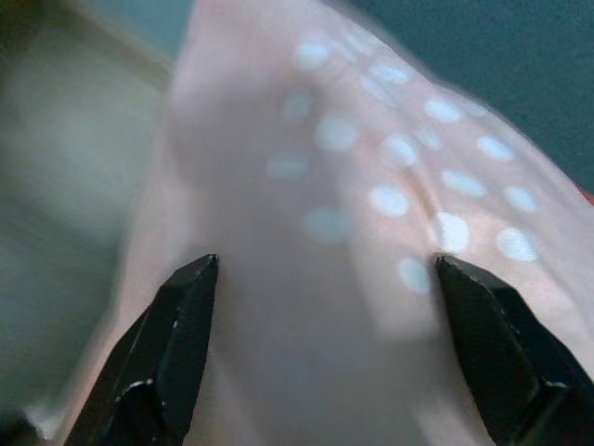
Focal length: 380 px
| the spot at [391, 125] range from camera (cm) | 11.3 |
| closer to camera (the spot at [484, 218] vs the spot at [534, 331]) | spot at [534, 331] |
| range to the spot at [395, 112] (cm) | 11.8 |
